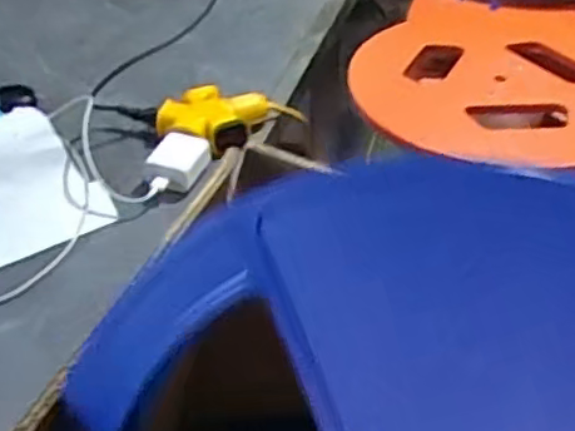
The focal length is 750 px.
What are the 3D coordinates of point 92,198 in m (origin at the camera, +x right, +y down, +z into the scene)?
(-0.183, -0.016, 0.700)

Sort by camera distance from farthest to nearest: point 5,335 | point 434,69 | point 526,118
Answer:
point 434,69 > point 526,118 > point 5,335

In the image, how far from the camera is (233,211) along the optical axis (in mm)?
261

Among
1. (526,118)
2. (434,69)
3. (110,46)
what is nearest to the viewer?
(526,118)

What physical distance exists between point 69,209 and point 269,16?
0.472 metres

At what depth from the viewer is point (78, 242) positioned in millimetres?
650

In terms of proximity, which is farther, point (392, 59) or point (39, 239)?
point (392, 59)

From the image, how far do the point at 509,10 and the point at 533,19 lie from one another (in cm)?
3.2

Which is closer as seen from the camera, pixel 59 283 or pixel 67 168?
pixel 59 283

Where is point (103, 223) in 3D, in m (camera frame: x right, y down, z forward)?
(-0.168, 0.007, 0.681)

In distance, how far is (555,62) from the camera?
73.5cm

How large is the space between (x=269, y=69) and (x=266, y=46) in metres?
0.031

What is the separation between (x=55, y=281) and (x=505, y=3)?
61.3 centimetres

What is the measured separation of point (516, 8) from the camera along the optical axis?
0.885 metres

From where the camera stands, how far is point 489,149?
28.72 inches

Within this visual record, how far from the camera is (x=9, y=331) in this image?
580mm

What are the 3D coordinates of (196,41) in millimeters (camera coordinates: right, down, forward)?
(-110, -208, 898)

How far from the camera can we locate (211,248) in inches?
10.52

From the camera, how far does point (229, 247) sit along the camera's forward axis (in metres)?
0.262

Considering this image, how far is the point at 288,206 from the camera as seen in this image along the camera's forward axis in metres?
0.249

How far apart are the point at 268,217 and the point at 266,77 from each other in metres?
0.768

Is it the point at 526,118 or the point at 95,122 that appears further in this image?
the point at 95,122

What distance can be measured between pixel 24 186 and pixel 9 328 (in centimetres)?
15.4
